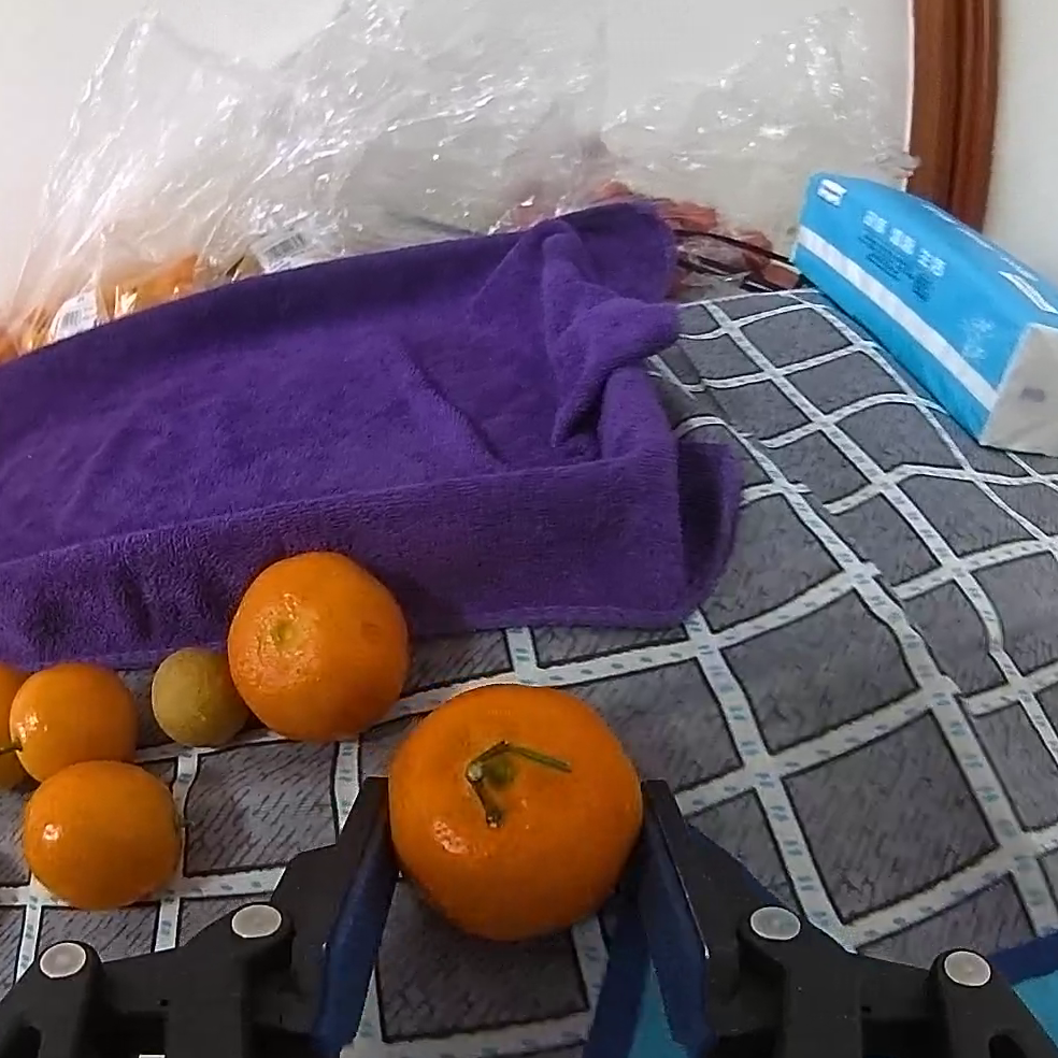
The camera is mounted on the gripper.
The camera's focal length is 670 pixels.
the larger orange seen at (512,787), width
about 1.5 in
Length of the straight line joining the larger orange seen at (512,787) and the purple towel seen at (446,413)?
about 5.8 in
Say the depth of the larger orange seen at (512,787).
about 3.8 in
